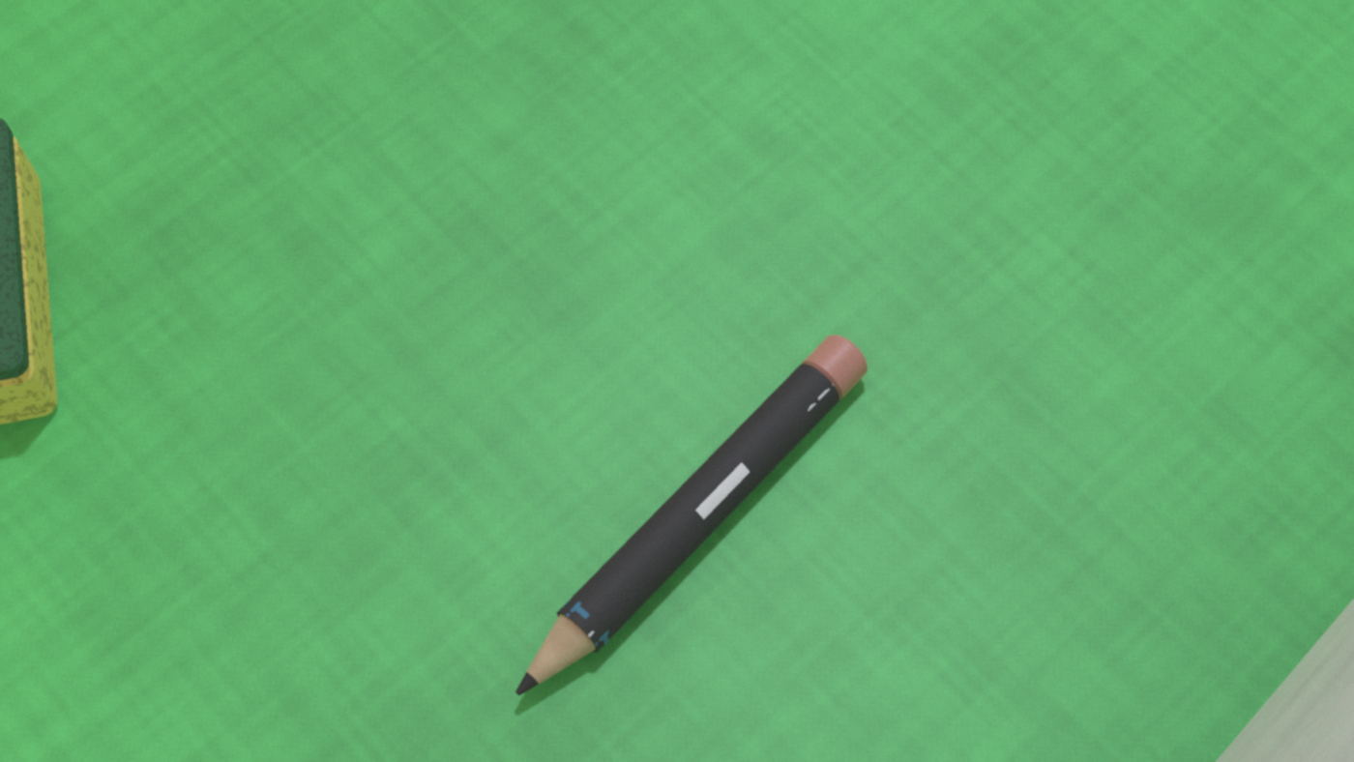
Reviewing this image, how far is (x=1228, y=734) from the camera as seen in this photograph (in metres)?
0.388

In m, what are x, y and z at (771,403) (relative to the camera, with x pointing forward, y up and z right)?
(0.410, -0.005, 0.021)

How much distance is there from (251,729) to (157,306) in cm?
10.7

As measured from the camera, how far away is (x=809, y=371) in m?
0.412

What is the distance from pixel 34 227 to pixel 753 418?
175 millimetres

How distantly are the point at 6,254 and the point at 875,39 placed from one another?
0.706 feet

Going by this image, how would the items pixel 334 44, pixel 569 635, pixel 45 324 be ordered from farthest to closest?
1. pixel 334 44
2. pixel 45 324
3. pixel 569 635

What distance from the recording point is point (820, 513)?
1.346 ft

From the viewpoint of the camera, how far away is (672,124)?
0.455 metres

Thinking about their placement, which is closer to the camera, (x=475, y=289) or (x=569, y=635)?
(x=569, y=635)

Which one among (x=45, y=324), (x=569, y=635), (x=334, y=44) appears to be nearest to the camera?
(x=569, y=635)

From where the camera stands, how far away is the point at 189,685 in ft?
1.292

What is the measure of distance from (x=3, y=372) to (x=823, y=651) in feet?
0.613

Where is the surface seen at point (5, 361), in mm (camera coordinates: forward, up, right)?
(398, 4, -145)

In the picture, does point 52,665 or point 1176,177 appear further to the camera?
point 1176,177

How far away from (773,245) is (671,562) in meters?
0.088

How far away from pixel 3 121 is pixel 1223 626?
0.975ft

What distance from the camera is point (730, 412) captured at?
42.1 centimetres

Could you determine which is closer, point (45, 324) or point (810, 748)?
point (810, 748)

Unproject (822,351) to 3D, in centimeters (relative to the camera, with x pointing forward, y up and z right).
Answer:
(41.5, 0.7, 3.3)

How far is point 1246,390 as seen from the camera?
1.388 feet

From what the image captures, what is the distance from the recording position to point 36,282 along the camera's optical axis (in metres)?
0.423

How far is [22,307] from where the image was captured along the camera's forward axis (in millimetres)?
406
